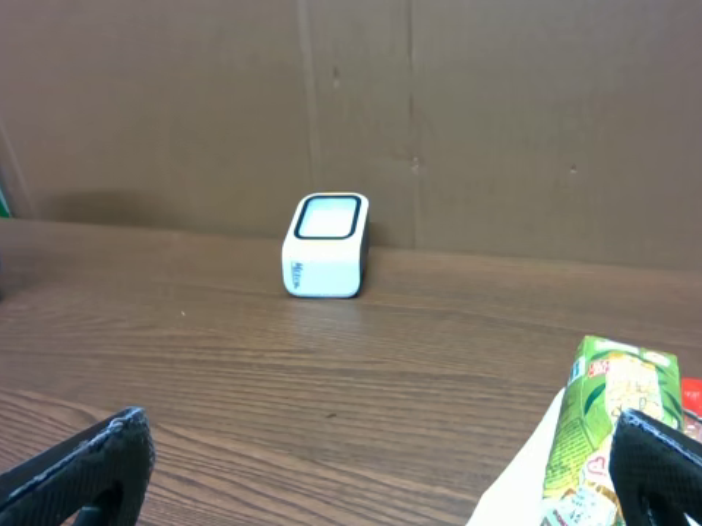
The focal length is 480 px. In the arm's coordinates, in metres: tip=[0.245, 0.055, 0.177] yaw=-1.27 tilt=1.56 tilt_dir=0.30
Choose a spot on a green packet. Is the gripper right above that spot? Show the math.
Green packet: at (625, 374)
Where the gripper would land: below the image
Gap right in the image ≈ 0.132 m
Gap up in the image ≈ 0.138 m
Image right, in the arm's axes = (cos(yaw), sin(yaw)) = (cos(-1.27), sin(-1.27)) = (0.296, -0.955)
Image up, in the arm's axes = (-sin(yaw), cos(yaw)) = (0.955, 0.296)
Move = gap right × image right + gap up × image up = 0.132 × (0.296, -0.955) + 0.138 × (0.955, 0.296) = (0.171, -0.085) m
Target = tip + move = (0.245, 0.055) + (0.171, -0.085) = (0.416, -0.030) m
Distance to move = √(0.171² + (-0.085)²) = 0.191 m
Lined up (within 0.02 m)? 0.191 ≥ 0.02, so no
